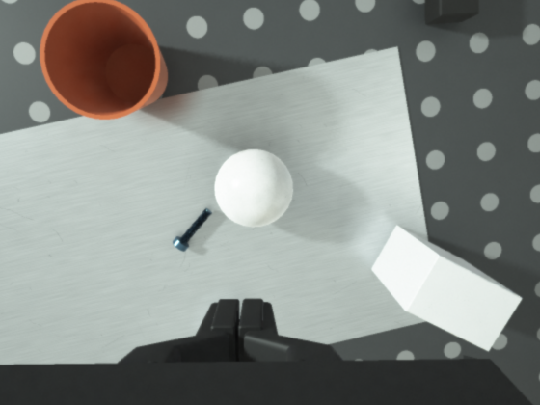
What's the camera depth reading for the cup at <102, 59>? [cm] Tell me briefly.
Its depth is about 37.8 centimeters.
Camera distance of the point at <447, 14>? [cm] Tell me briefly.
36.4 centimeters or so.
20 centimeters — is the bolt at <191, 231> closer than that to the camera?
no
